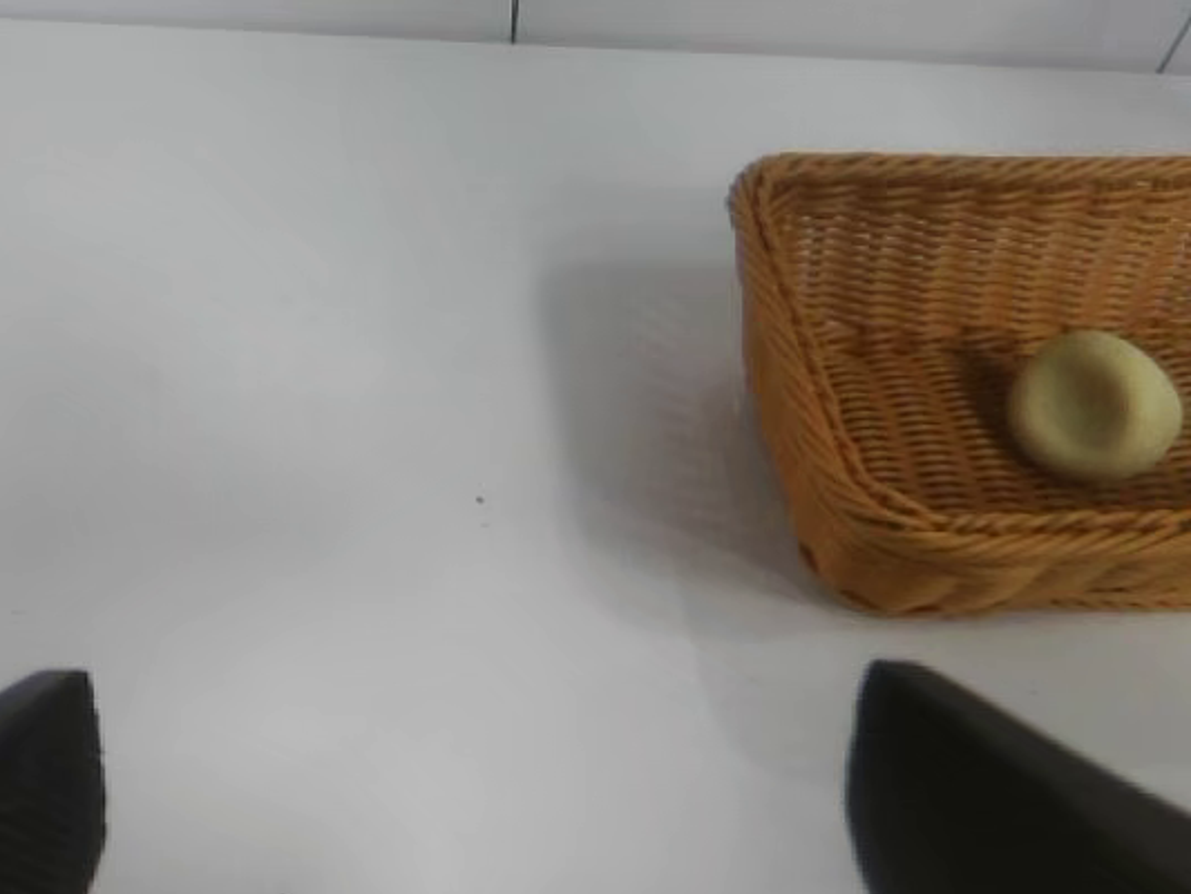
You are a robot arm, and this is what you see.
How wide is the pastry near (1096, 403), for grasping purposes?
roughly 0.061 metres
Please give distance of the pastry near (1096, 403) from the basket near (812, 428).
roughly 0.148 metres
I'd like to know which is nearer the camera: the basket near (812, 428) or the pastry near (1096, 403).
The basket, I think.
